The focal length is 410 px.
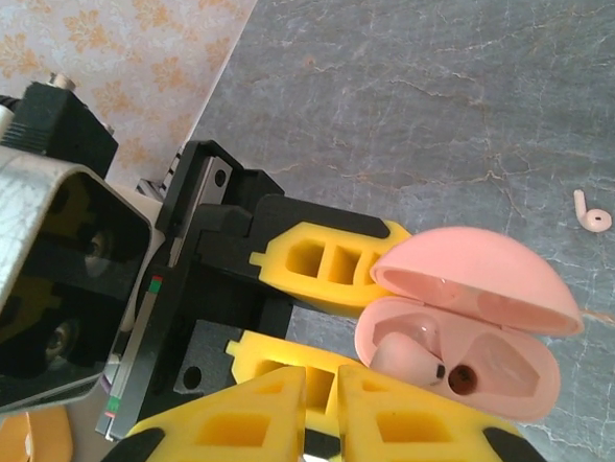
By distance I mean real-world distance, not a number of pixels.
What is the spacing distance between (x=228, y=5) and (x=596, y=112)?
1.873 ft

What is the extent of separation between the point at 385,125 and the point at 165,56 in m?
0.42

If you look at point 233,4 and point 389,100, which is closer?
point 389,100

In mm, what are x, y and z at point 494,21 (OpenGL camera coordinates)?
(162, 181, -344)

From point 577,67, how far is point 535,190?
9.7cm

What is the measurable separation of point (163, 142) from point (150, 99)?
0.08 m

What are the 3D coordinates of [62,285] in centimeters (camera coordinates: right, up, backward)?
(-4.4, -1.0, -7.5)

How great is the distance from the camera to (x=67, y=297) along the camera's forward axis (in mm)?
77

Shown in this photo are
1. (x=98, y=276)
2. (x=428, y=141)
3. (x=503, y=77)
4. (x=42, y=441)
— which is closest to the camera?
(x=98, y=276)

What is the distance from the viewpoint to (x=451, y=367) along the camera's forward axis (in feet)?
0.32

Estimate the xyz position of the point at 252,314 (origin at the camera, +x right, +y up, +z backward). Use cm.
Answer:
(-2.0, -3.1, -15.2)

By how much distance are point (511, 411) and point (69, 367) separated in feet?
0.31

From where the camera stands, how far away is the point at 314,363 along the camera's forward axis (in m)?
0.11

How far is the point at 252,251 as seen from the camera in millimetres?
117

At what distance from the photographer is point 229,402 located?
0.07 meters

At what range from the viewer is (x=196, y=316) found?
0.12m

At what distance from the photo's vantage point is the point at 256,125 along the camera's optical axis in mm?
536

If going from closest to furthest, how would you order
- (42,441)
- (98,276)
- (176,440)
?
(176,440) < (98,276) < (42,441)

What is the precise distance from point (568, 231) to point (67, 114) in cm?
30.4

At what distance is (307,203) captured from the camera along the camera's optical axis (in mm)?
120

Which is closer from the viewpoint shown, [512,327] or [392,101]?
[512,327]

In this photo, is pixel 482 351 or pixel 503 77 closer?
pixel 482 351

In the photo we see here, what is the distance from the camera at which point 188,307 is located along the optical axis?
0.392ft
